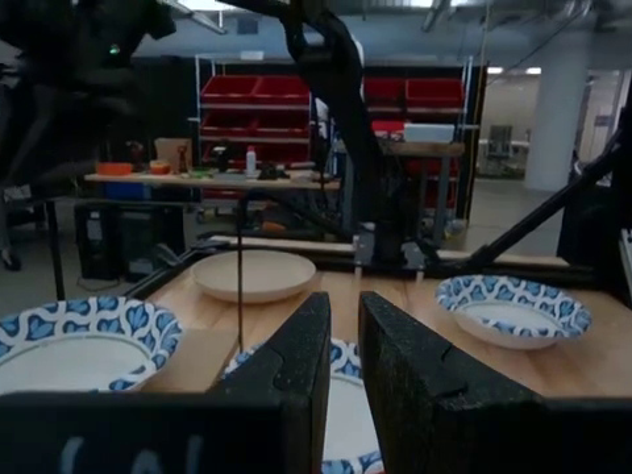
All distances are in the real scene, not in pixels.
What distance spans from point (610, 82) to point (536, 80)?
2.302 ft

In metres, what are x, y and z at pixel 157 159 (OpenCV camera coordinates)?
(-1.196, -0.581, 3.204)

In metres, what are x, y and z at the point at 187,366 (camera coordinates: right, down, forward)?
(-0.115, 0.116, 0.378)

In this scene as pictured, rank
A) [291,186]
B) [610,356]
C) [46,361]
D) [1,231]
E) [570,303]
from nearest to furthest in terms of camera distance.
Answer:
[46,361] < [610,356] < [570,303] < [291,186] < [1,231]

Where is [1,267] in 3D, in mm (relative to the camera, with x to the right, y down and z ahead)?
(-2252, 222, 3008)

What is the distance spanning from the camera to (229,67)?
11.855ft

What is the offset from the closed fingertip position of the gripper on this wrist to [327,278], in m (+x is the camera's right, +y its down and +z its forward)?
(0.010, 0.052, 0.631)

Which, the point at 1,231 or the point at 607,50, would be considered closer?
the point at 1,231

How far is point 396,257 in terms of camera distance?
2.521 ft

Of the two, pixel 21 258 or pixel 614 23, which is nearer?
pixel 21 258

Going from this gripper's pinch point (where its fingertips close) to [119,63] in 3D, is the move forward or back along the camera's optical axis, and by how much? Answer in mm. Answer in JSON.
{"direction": "forward", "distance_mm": 252}

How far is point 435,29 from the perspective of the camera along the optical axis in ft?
14.175

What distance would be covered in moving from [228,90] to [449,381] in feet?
11.421

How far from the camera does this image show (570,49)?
410.7 centimetres

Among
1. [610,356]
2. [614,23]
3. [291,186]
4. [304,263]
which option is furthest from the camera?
[614,23]

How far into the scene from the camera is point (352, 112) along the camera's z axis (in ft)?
2.008

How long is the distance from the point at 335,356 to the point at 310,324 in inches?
14.40

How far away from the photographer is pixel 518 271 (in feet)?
2.520

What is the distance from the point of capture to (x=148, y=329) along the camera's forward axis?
1.269 ft

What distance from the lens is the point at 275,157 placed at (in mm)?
3280

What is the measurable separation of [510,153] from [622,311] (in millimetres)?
4202

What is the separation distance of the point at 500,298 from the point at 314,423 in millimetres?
629

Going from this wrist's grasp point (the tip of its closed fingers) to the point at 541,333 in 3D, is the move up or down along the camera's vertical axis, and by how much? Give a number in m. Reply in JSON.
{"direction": "down", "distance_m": 0.087}

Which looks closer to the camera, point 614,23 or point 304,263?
point 304,263

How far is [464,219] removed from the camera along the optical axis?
3.319 metres

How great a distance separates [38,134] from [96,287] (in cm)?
263.7

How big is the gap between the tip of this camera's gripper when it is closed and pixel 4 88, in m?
0.361
